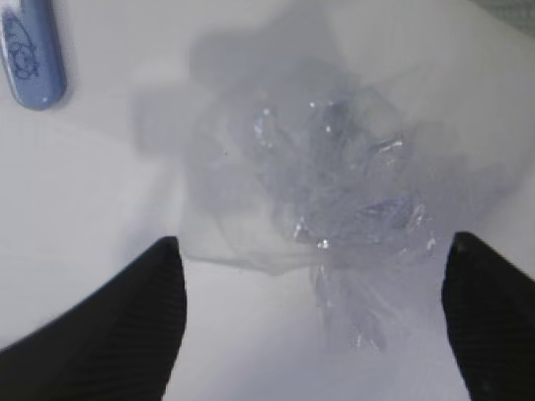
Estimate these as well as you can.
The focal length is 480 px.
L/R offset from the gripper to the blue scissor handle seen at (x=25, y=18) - 9 cm to the left
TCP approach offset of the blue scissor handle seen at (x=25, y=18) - 5 cm
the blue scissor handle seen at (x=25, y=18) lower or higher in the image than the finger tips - higher
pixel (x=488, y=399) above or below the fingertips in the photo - below
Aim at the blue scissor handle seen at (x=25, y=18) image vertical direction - up
